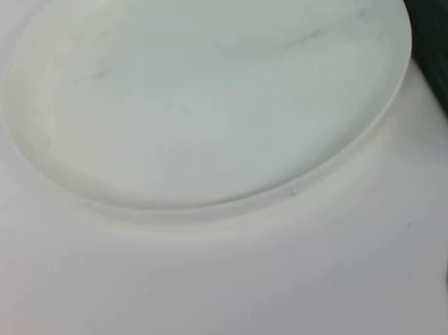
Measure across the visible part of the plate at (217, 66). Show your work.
Actual size ≈ 18.9 cm
Opposite edges: (9, 128), (407, 18)
Size in pixels = √((407 - 9)² + (128 - 18)²) = 413 px
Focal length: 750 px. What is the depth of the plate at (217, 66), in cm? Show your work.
Depth = focal length · actual size / size in pixels = 750 · 18.9 / 413 = 34.3 cm
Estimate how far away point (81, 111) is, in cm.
35.4
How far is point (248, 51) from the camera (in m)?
0.368
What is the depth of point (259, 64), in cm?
36.0
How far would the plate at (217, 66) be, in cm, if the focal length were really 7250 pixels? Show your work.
Depth = focal length · actual size / size in pixels = 7250 · 18.9 / 413 = 331.8 cm
